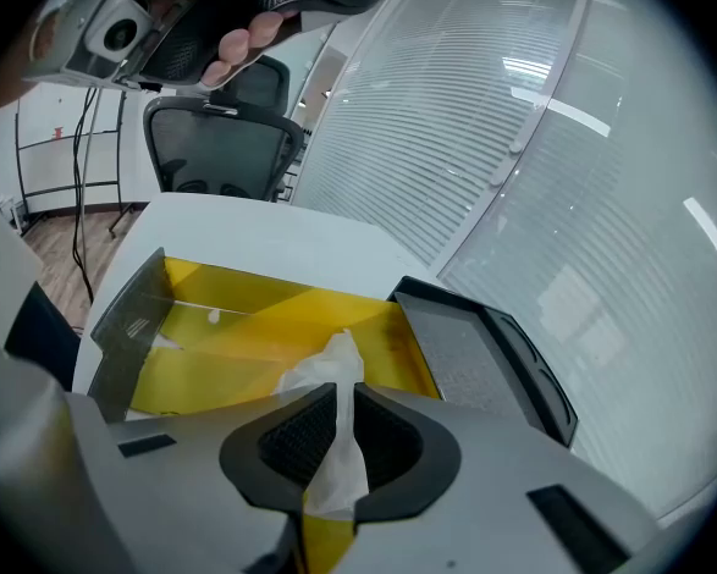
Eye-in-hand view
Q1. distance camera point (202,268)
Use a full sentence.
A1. The depth of point (202,268) is 11.2 cm.

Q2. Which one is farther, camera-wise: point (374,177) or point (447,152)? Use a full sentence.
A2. For point (374,177) versus point (447,152), the deeper object is point (374,177).

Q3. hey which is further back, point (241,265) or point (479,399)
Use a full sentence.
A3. In terms of distance to the camera, between point (241,265) and point (479,399) the larger belongs to point (241,265).

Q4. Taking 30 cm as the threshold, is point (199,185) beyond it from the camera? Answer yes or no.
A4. Yes.

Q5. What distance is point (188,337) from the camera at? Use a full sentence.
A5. The estimated depth of point (188,337) from the camera is 11.0 cm.

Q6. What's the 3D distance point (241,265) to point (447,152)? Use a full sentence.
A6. Between point (241,265) and point (447,152), the distance is 57.2 cm.

